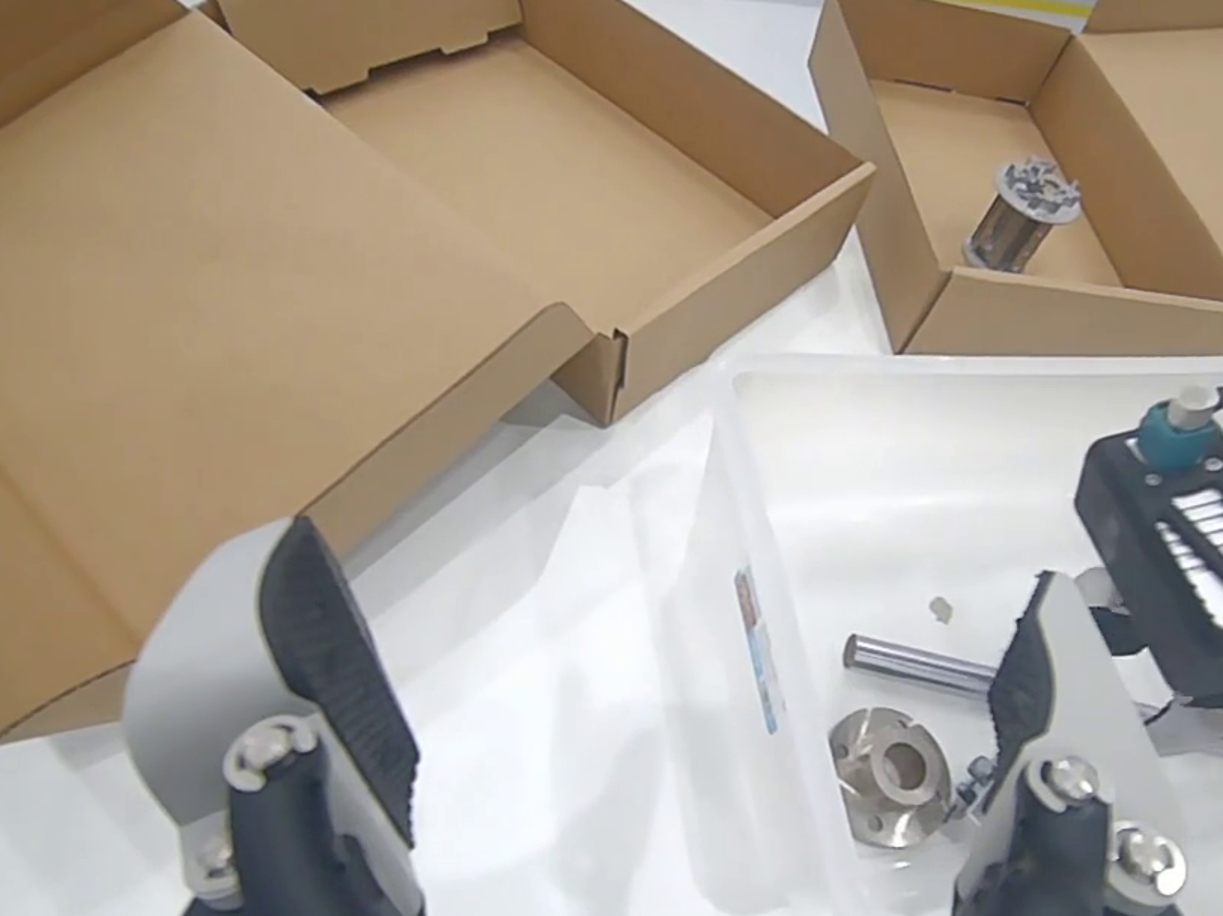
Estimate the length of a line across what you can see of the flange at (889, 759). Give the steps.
Physical size ~ 5.6 cm
Endpoints: (876, 708), (912, 849)
Size in pixels = sqrt((912 - 876)**2 + (849 - 708)**2) = 146 px
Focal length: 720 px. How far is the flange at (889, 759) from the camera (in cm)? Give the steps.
Depth = focal length * physical size / size in pixels = 720 * 5.6 / 146 = 27.6 cm
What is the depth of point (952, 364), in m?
0.29
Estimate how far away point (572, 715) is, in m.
0.29
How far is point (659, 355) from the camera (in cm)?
34.7
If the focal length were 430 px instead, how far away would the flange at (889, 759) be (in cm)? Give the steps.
Depth = focal length * physical size / size in pixels = 430 * 5.6 / 146 = 16.5 cm
